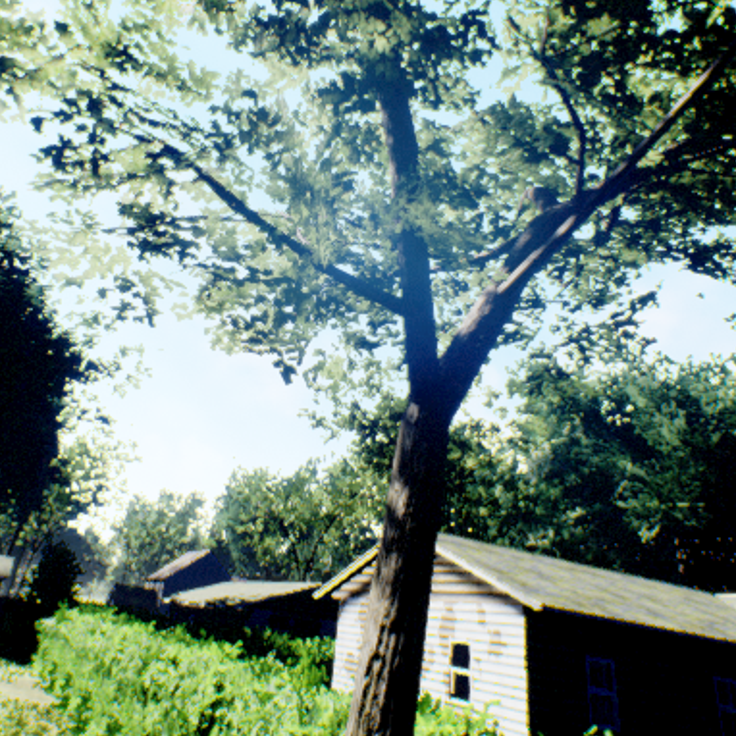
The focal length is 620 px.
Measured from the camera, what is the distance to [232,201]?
19.7 ft

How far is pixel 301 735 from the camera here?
7.01m

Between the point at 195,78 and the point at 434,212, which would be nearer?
the point at 434,212

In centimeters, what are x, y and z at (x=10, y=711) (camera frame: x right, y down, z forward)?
(-940, 880, 1684)

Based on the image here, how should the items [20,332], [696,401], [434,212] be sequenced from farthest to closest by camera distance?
1. [696,401]
2. [20,332]
3. [434,212]

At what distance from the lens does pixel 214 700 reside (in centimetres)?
917

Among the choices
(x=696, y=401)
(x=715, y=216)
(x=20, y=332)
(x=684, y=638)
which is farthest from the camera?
(x=696, y=401)

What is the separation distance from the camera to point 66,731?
15395 millimetres

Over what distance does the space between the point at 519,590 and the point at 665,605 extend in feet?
25.2

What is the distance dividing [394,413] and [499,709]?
31.1 m

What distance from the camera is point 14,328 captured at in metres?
50.4

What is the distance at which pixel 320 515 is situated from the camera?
3019 inches

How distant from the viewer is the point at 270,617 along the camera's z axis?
43.9 m

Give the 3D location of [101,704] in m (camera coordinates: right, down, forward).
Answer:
(-5.81, 7.08, 14.05)

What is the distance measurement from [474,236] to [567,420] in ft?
249

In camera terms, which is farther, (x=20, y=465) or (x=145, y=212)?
(x=20, y=465)

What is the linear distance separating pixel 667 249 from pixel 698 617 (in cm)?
1578

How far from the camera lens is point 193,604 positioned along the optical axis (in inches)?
2114

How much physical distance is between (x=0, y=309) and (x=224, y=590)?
31.0 m

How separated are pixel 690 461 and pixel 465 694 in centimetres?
5053

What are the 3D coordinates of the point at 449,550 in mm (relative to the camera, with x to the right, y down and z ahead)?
(2386, 5322, 20156)

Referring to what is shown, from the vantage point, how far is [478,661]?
18.7m
